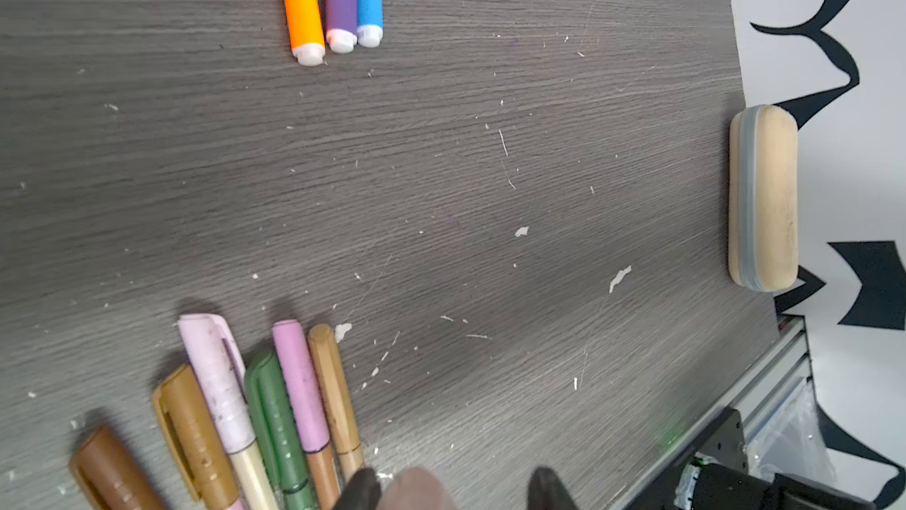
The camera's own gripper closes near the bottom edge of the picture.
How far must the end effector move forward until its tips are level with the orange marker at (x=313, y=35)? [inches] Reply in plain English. Approximately 6.7in.
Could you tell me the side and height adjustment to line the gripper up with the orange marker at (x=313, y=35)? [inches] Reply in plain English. Adjust 2.5in left and 3.0in up.
